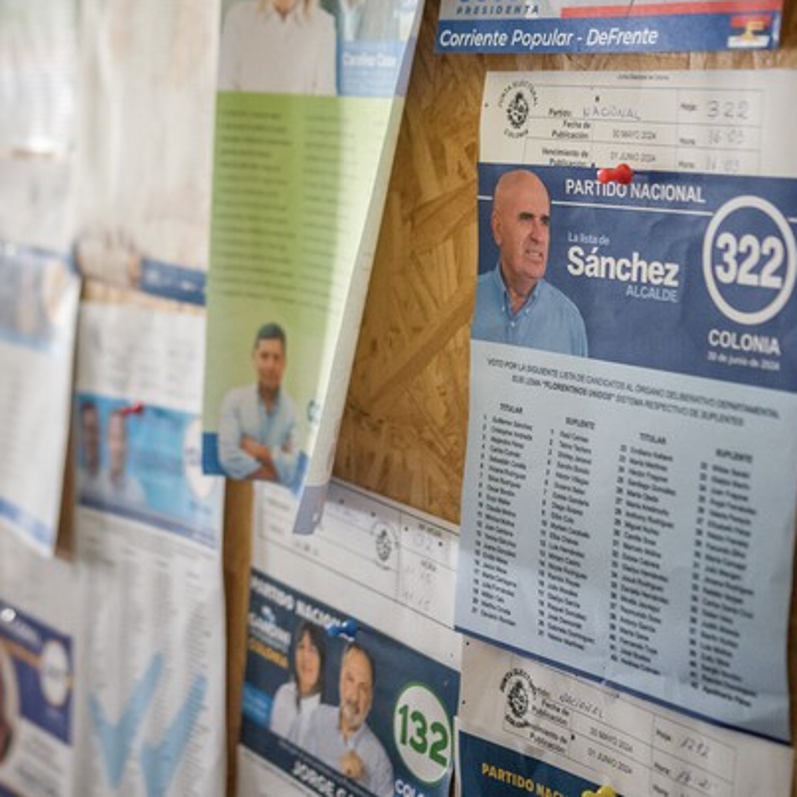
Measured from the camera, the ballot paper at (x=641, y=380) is 87.1 centimetres away.
